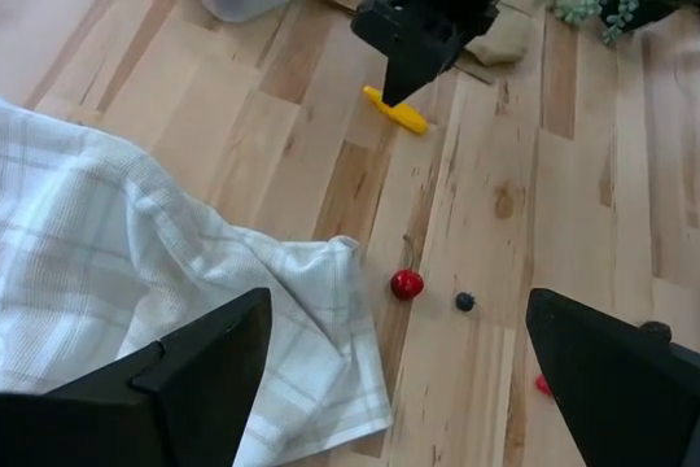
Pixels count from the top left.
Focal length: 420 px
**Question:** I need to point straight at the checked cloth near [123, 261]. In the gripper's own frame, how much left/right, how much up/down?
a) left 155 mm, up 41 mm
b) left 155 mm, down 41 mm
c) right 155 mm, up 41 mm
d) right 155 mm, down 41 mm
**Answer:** b) left 155 mm, down 41 mm

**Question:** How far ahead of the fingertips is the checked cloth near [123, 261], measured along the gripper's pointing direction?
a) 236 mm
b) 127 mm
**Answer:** b) 127 mm

